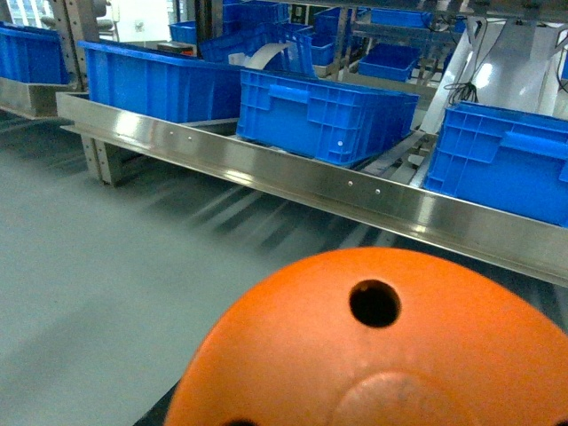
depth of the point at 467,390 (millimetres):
61
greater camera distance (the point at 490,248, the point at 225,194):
point at 225,194
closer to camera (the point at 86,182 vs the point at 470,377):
point at 470,377
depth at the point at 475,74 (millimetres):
1554
